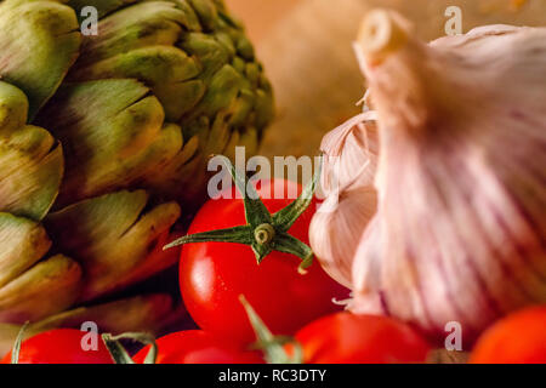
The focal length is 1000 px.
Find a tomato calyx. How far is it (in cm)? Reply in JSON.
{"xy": [262, 223], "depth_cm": 19.6}
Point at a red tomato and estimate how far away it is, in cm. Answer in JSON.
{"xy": [251, 278], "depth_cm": 19.5}
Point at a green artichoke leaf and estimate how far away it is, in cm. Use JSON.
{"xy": [108, 136], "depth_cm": 20.3}
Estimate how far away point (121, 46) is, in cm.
21.0
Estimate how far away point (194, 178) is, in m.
0.22
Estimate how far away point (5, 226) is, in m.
0.20
